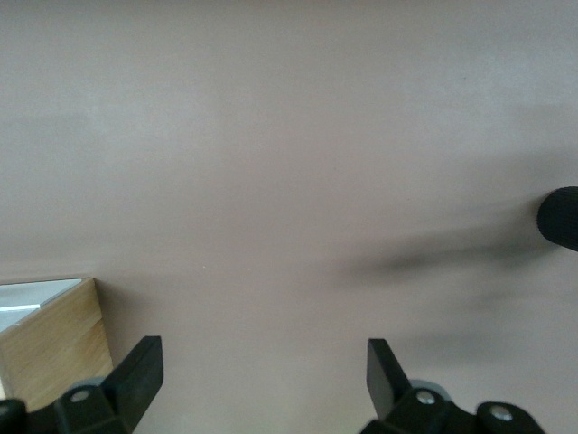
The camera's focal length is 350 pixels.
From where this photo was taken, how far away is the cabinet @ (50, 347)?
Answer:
about 49.1 centimetres
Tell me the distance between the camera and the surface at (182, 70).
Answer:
about 52.8 centimetres
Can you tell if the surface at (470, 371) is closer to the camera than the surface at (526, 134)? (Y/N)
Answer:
N
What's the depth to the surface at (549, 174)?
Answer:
about 55.3 centimetres
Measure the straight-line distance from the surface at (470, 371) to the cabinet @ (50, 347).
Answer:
about 68.7 centimetres
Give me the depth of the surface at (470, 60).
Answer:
about 52.0 centimetres
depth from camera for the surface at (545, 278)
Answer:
about 58.9 centimetres
